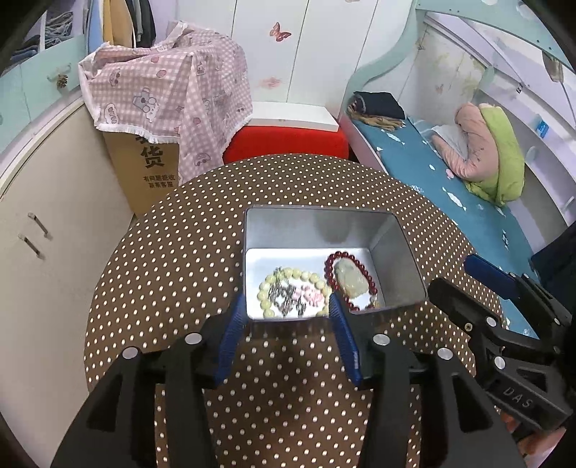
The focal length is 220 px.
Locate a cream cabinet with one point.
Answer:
(40, 216)

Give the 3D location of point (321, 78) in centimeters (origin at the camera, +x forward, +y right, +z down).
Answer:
(117.5, 21.0, -107.9)

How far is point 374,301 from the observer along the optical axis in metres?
0.221

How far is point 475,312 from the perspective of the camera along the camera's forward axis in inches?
3.48

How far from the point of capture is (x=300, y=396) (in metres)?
0.162

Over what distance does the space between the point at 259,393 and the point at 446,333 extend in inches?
8.89

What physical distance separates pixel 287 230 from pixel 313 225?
0.99 inches

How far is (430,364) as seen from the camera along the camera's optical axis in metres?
0.062

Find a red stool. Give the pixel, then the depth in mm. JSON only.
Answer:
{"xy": [284, 144], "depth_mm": 1187}

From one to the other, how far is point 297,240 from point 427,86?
1.822m

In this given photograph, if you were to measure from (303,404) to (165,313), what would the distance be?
0.154 meters

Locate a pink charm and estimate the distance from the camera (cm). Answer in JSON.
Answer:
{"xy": [316, 297], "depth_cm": 21.5}

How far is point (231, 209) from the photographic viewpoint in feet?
0.890

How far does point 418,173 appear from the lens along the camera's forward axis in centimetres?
96.1

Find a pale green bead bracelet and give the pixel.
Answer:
(268, 284)

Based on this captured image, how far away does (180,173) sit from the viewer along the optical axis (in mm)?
701

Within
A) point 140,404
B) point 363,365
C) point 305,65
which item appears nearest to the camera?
point 140,404

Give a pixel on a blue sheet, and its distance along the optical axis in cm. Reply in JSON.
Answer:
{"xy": [432, 173], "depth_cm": 100.2}

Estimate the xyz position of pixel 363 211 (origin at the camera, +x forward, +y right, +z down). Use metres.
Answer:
(0.201, 0.070, -0.029)

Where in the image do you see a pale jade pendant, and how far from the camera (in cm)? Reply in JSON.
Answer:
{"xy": [347, 277], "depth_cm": 22.9}

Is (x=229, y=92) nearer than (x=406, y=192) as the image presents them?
No

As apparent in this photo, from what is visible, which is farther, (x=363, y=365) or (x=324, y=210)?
(x=324, y=210)

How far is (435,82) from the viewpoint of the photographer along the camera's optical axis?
3.588ft
